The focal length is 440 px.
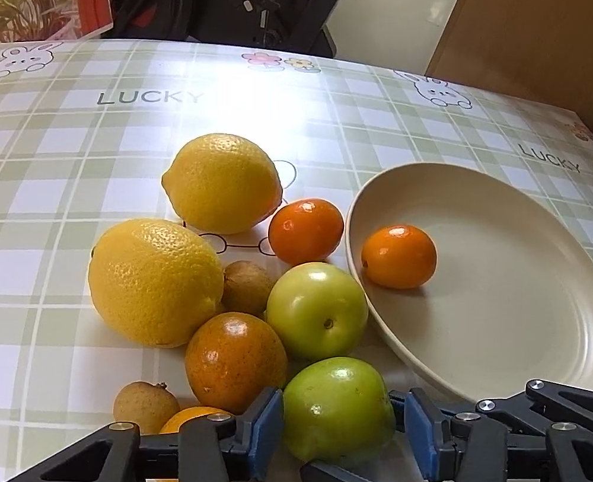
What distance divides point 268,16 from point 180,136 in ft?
2.783

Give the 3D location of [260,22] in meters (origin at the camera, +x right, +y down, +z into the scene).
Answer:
(-0.100, -0.547, 1.012)

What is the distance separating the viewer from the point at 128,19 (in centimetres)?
108.4

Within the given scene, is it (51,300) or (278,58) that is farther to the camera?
(278,58)

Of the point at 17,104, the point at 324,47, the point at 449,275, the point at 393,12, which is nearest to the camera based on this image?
the point at 449,275

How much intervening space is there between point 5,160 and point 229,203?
189 millimetres

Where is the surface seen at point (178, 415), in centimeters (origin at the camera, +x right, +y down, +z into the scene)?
(-4.5, 6.3, 15.2)

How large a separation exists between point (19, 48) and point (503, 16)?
0.654 metres

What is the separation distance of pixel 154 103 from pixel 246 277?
0.212 meters

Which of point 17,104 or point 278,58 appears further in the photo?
point 278,58

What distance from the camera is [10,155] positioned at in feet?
0.904

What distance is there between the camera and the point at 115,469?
0.238 feet

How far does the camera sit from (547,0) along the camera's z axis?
51.4 centimetres

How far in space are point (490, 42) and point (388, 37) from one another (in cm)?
74.7

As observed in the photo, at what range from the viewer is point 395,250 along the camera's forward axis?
9.20 inches

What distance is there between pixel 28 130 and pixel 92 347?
207mm

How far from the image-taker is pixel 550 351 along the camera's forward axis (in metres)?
0.240

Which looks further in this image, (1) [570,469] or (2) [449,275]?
(2) [449,275]

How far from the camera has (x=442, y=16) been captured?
119.8 cm

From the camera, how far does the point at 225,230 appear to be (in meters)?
0.243

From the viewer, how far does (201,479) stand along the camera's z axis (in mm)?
73

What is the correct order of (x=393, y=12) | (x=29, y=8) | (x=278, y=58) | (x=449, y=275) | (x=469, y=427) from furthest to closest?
(x=393, y=12), (x=29, y=8), (x=278, y=58), (x=449, y=275), (x=469, y=427)

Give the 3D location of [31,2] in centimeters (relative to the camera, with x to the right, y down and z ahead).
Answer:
(-63.1, -57.7, 79.5)
